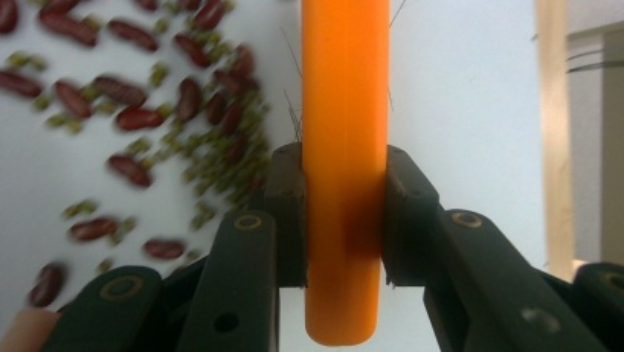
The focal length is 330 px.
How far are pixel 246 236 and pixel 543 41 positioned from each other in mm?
352

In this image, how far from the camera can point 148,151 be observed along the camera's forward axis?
129mm

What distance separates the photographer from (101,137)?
121 millimetres

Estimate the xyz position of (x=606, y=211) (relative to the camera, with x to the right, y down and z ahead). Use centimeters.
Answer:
(102.6, 12.2, 114.6)

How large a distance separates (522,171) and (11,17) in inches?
12.64

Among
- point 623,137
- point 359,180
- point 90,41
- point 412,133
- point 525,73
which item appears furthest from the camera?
point 623,137

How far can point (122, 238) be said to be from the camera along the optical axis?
12.7 centimetres

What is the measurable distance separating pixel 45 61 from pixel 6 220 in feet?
0.18

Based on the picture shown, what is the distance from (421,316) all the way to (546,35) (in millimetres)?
275

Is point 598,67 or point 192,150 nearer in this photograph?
point 192,150

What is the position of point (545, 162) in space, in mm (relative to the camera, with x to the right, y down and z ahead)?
(229, -13, 323)

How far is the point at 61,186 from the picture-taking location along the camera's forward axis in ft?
0.38

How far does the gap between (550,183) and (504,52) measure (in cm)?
16.4

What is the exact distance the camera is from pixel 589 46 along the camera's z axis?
3.644 feet

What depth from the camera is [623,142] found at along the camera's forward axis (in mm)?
1064

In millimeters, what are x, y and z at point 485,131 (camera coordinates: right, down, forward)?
(128, -32, 242)

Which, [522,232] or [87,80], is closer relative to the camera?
[87,80]

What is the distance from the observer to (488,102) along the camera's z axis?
240mm

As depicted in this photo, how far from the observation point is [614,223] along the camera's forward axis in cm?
113.5

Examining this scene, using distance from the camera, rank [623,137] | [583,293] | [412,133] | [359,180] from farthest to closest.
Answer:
[623,137], [412,133], [359,180], [583,293]

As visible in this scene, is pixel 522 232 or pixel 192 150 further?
pixel 522 232

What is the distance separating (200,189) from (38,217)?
5.5cm

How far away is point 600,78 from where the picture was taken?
3.586ft
